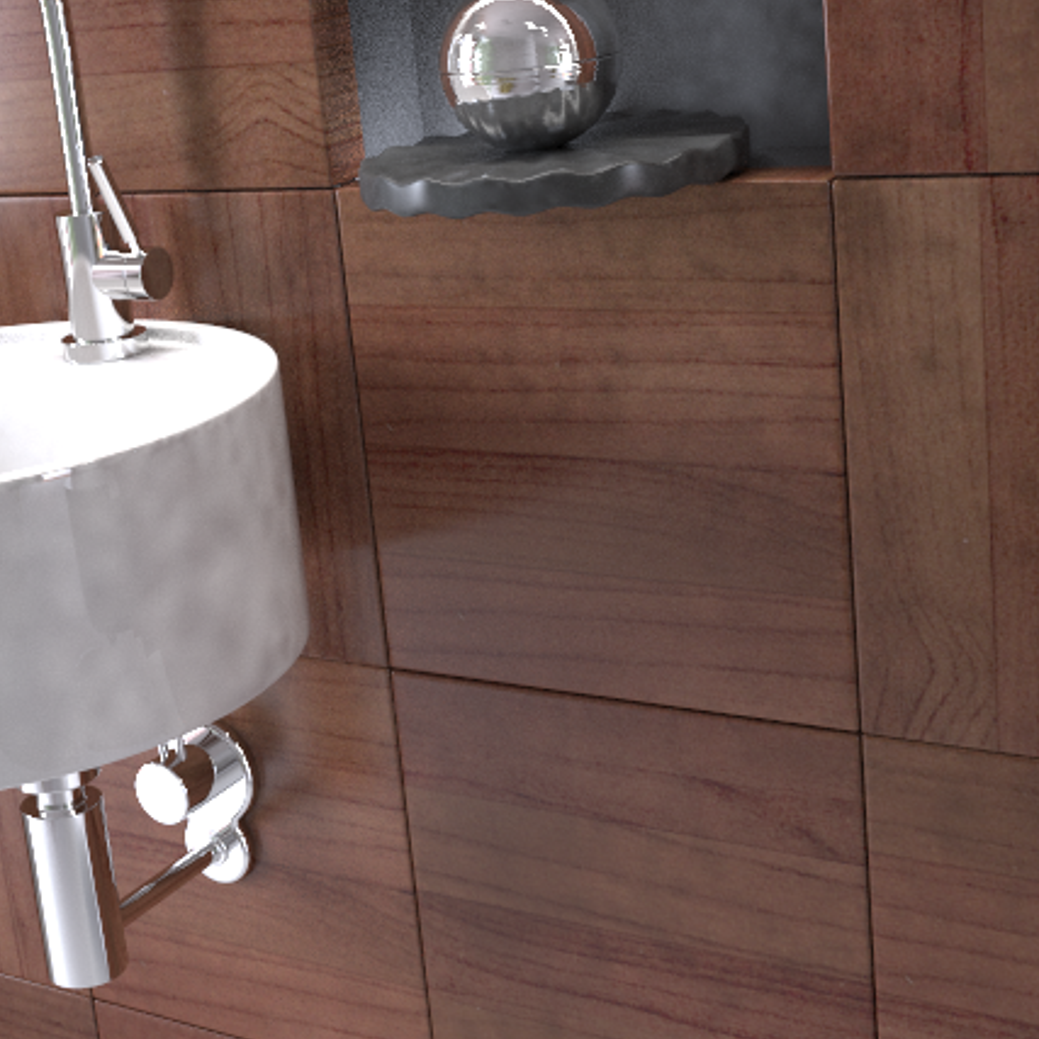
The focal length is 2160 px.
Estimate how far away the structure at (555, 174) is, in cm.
123.5
